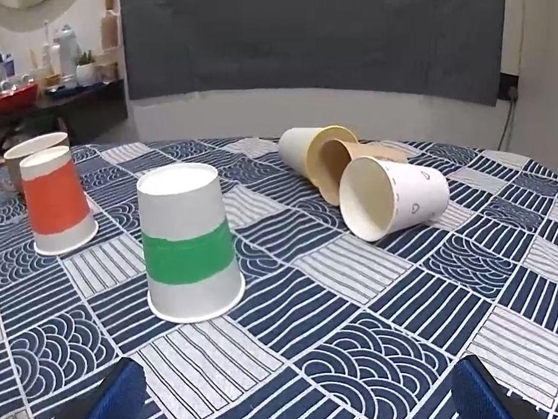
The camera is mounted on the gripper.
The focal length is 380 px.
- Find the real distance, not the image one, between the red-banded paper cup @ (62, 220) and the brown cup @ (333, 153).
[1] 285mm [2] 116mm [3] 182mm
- [1] 285mm
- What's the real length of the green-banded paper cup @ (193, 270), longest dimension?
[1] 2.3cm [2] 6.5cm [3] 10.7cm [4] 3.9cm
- [3] 10.7cm
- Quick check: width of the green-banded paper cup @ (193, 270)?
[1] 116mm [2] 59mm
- [2] 59mm
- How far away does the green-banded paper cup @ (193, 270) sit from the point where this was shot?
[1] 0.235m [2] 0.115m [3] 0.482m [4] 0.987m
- [1] 0.235m
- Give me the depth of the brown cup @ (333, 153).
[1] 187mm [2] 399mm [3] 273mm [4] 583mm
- [2] 399mm
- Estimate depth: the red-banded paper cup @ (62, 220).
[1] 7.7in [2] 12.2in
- [2] 12.2in
